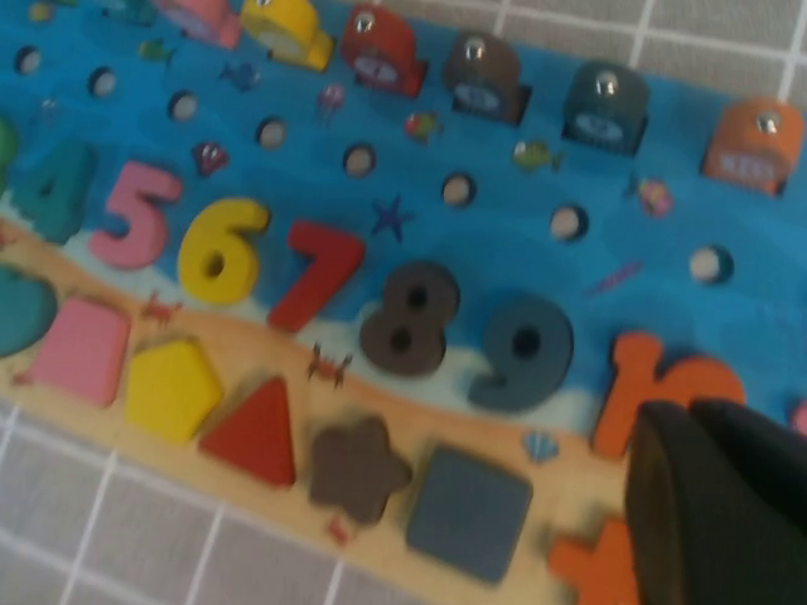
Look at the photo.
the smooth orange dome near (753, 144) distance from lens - 21.1 centimeters.
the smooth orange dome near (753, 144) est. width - 2.3 centimeters.
